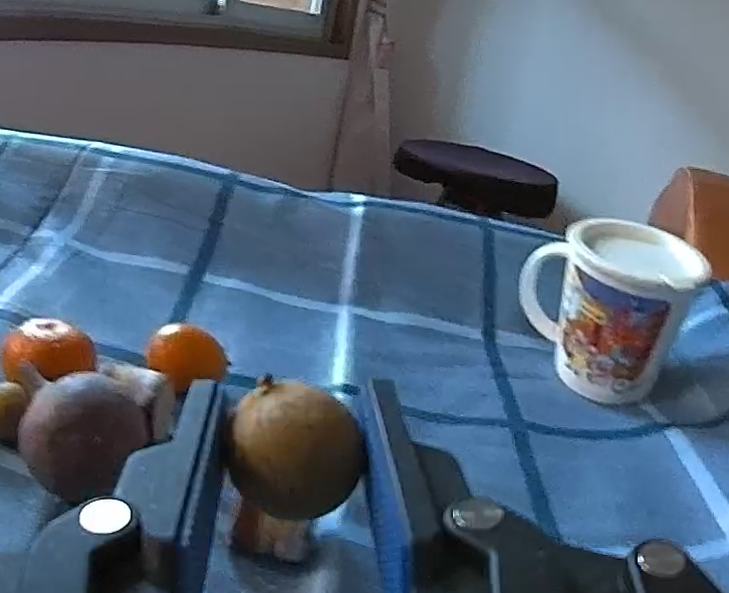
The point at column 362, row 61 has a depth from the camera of 2.43 m.
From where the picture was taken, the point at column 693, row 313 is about 0.43 m away.
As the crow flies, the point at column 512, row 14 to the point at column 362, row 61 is 0.68 m.
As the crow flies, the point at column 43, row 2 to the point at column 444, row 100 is 1.79 m.
